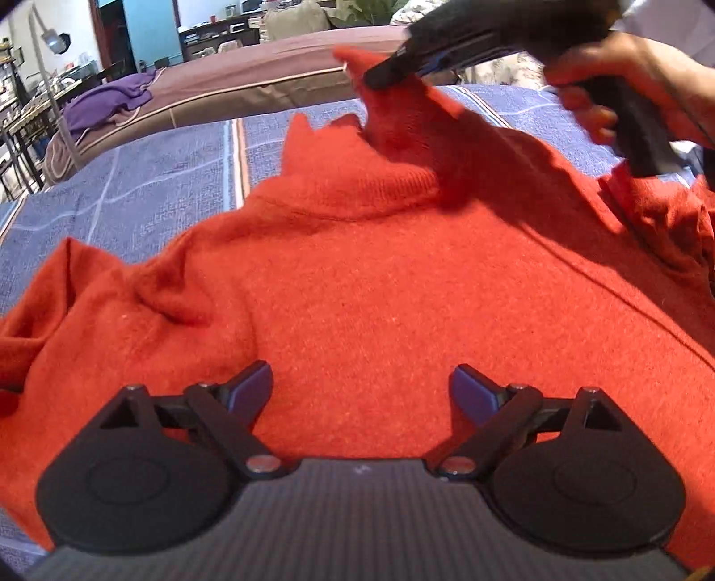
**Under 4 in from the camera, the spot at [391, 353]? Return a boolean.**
false

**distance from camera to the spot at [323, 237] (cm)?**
20.6 cm

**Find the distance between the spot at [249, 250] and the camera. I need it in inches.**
7.7 in

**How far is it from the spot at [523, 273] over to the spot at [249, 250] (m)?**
0.172 m

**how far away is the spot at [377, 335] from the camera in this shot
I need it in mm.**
166 mm

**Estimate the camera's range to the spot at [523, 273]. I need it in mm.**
195 mm

